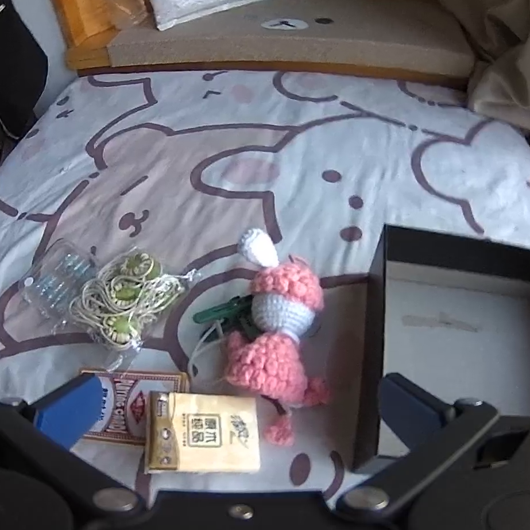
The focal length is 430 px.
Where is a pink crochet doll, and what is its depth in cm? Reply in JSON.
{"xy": [268, 366], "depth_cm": 26.2}
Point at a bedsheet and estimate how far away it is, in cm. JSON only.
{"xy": [169, 164], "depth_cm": 43.7}
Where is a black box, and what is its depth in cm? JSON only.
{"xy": [501, 325], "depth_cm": 31.0}
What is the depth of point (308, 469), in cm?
26.2
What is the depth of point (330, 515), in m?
0.05
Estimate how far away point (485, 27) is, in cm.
49.1
